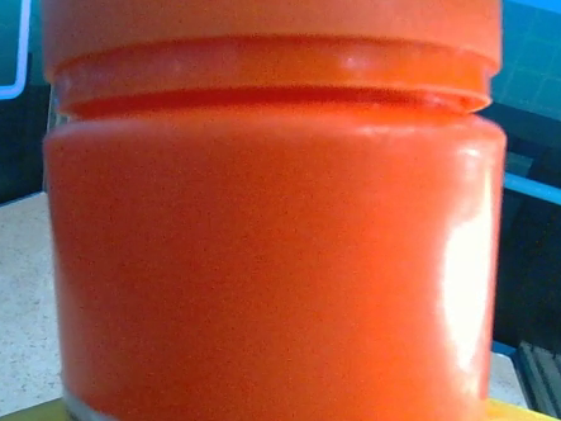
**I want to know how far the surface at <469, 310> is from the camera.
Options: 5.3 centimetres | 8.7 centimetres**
5.3 centimetres

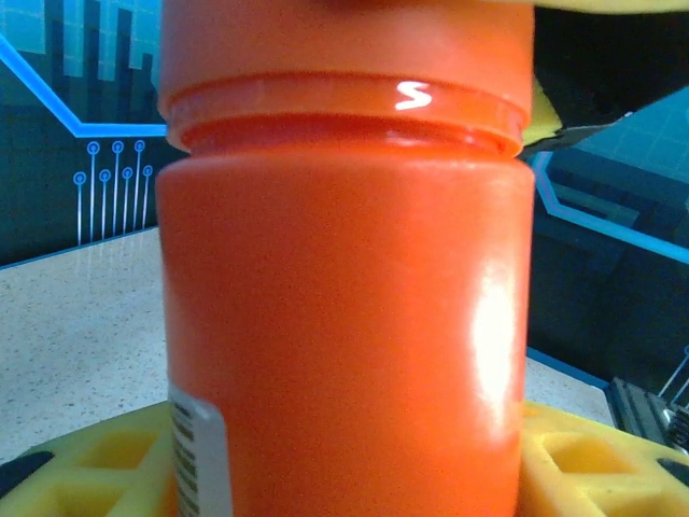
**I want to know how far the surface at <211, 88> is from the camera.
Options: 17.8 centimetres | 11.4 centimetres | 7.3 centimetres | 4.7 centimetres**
4.7 centimetres

